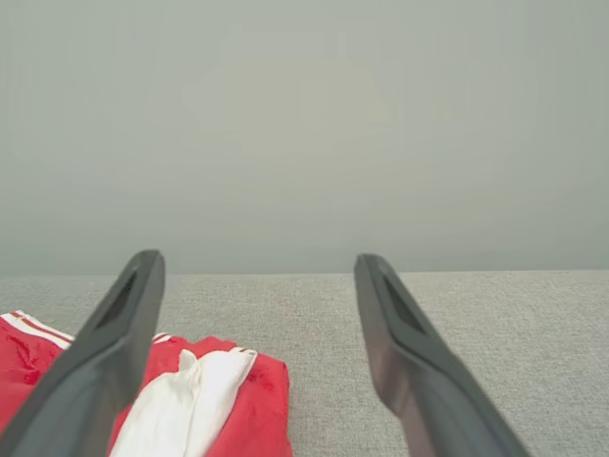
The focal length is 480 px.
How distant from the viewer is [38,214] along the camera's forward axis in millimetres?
666

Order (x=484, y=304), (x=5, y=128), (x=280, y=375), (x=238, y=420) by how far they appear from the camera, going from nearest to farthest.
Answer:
1. (x=238, y=420)
2. (x=280, y=375)
3. (x=484, y=304)
4. (x=5, y=128)

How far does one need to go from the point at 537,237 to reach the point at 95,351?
2.063ft

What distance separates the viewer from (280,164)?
60.1 cm

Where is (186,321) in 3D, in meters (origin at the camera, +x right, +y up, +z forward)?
(-0.094, -0.074, 0.375)

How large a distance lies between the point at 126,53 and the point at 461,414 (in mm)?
588

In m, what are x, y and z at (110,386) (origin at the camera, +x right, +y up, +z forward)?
(-0.032, -0.026, 0.077)

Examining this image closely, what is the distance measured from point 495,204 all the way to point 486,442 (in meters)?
0.577

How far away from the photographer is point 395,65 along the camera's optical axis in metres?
0.542

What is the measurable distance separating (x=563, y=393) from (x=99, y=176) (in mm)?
566

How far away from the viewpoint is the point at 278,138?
0.587 m

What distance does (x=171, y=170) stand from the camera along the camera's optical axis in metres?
0.616

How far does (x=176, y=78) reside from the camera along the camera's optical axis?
1.847 ft

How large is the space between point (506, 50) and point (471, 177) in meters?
0.143

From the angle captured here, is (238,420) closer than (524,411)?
Yes

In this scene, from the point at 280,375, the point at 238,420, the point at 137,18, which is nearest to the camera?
the point at 238,420

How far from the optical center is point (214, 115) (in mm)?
579

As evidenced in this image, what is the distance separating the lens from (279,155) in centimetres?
59.6

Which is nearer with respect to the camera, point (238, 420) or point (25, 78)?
point (238, 420)

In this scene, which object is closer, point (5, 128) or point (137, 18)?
point (137, 18)

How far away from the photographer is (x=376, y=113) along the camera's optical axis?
1.856 feet

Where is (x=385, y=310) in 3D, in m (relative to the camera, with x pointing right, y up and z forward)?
(0.015, -0.015, 0.092)

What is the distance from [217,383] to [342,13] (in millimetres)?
428
